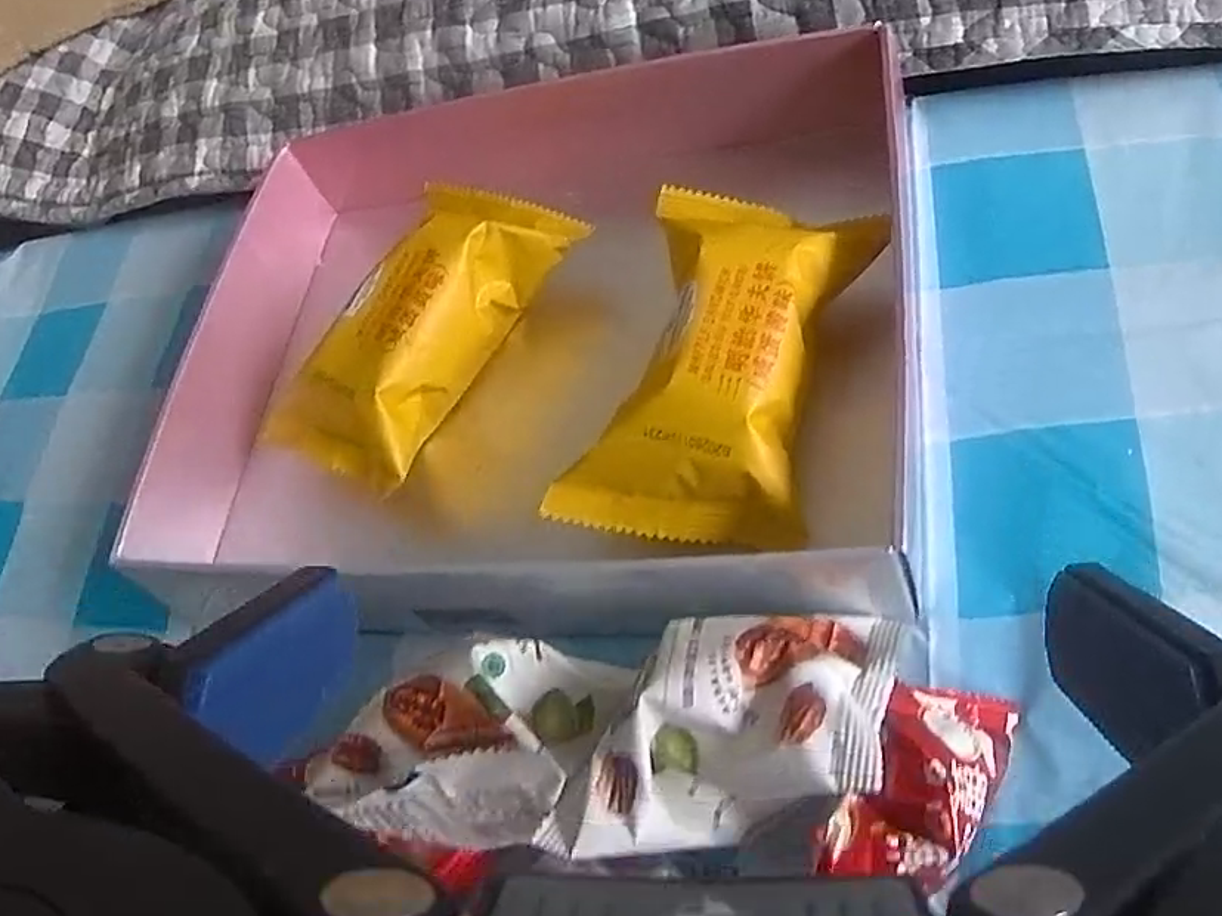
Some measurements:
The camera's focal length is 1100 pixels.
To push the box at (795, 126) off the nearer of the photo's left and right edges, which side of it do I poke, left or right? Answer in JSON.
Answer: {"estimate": "left"}
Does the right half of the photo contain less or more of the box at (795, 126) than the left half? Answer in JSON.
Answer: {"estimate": "more"}
